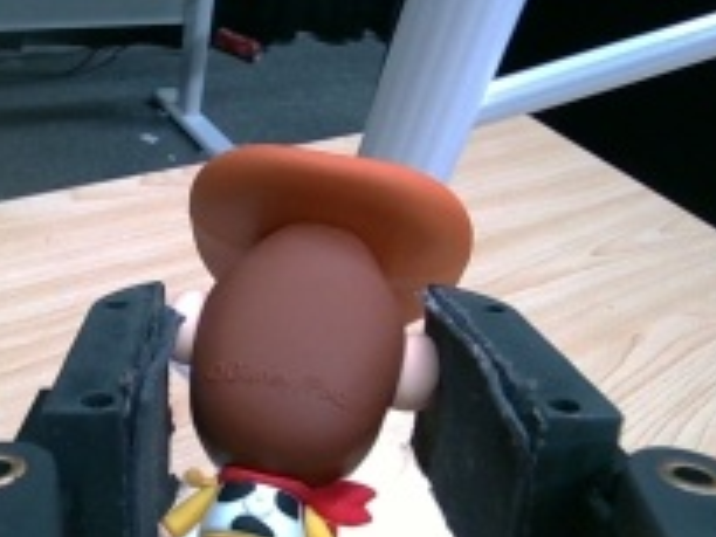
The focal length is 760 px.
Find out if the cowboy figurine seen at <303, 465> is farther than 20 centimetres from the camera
no

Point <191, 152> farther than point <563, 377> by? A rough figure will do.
168 centimetres

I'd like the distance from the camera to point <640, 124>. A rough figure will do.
105 centimetres

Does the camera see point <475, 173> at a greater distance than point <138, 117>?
no

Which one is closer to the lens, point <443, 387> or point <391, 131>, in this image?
point <443, 387>

